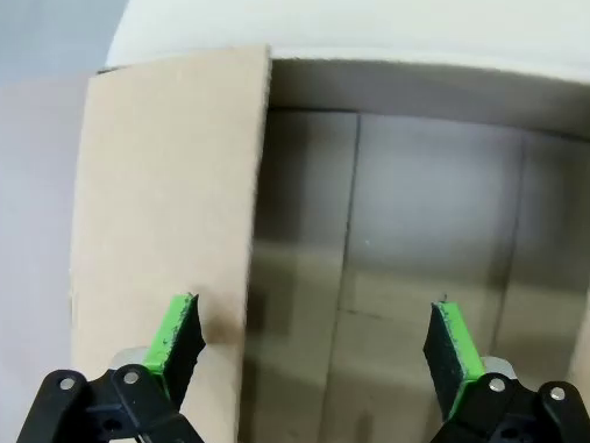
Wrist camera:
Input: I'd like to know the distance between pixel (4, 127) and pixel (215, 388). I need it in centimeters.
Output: 39.8 cm
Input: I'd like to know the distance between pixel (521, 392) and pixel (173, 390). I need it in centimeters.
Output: 9.4 cm
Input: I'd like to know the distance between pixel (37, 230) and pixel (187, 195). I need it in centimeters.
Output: 28.3 cm
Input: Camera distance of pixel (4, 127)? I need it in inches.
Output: I'd say 14.7 in.
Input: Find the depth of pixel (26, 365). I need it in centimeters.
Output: Estimated at 37.2 cm.
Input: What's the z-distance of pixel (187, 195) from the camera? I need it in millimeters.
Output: It's 157 mm away.
